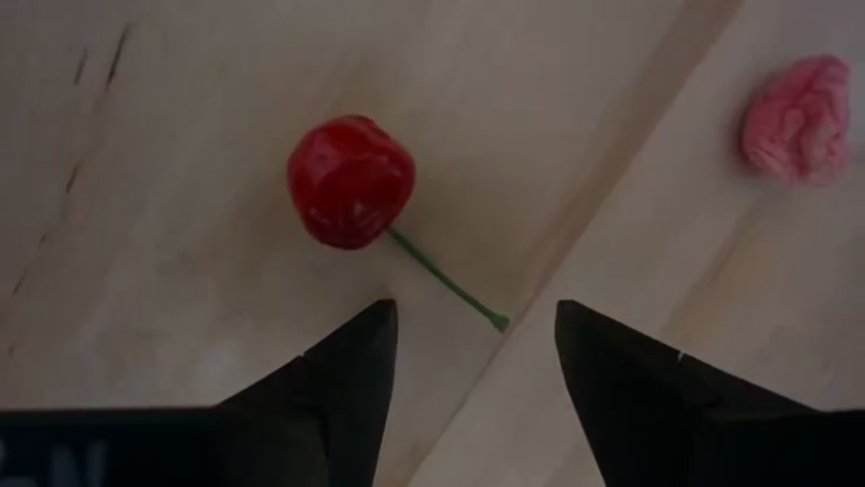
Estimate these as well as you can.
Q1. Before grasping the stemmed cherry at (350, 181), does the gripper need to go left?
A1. Yes

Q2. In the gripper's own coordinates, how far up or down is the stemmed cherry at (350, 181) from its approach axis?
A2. Up by 0.040 m

